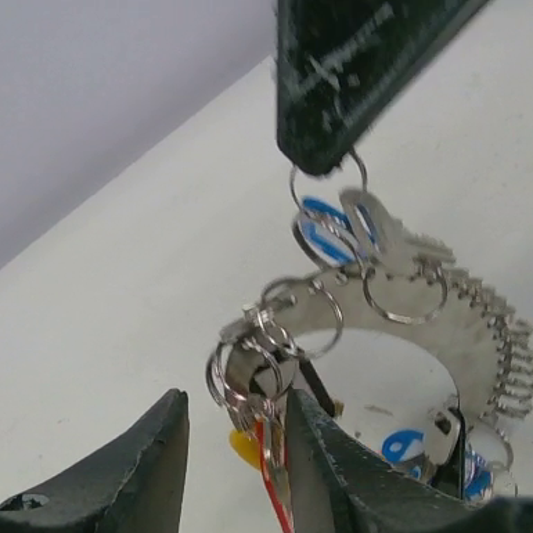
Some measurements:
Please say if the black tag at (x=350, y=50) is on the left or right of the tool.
right

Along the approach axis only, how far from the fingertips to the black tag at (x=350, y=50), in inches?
1.4 in

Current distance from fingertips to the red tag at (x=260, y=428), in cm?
1.8 cm

